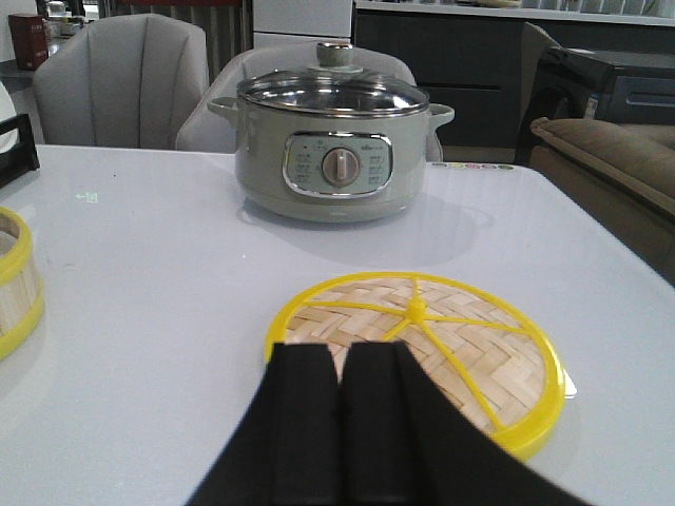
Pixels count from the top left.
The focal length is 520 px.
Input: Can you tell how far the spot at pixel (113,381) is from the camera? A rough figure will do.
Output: 0.37 meters
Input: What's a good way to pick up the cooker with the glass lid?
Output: Hold both side handles, keeping it level.
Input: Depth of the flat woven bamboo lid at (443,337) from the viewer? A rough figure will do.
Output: 0.37 meters
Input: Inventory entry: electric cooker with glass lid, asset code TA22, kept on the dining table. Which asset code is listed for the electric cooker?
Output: The electric cooker's asset code is TA22.
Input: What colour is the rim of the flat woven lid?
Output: The rim of the woven lid is yellow.
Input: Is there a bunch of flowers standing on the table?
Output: No, there are no flowers on the table.
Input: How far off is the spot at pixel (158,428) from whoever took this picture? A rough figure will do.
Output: 0.33 meters
